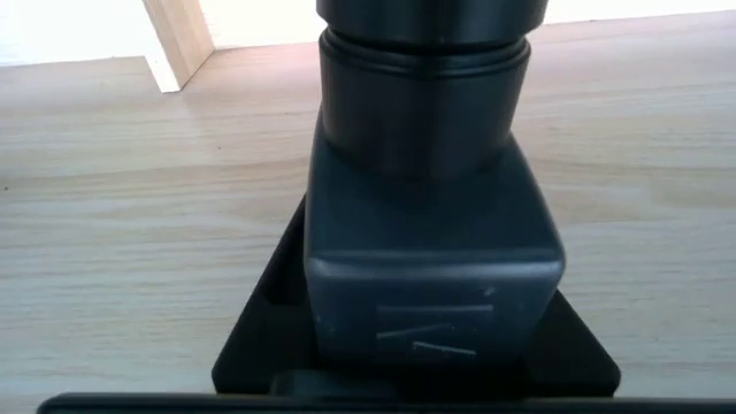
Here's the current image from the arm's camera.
(1) In this picture, how far from the camera is point (55, 376) (centimetres)? Just the number.
Solution: 15.2
(2) which one is more distant point (53, 317) or point (33, 120)
Solution: point (33, 120)
(3) what is distance of point (559, 367) to the camera
(Unit: centimetres) Just the number.
Solution: 6.9
(4) Now find how far point (55, 376) is from point (541, 48). (Unit: centimetres) Just the number.
Solution: 39.7
(5) Depth estimate for point (78, 373), please. (Unit: centimetres) Just the number.
Solution: 15.3
(6) Which is closer to where the photo was taken from, point (712, 182) or point (541, 48)?
Solution: point (712, 182)
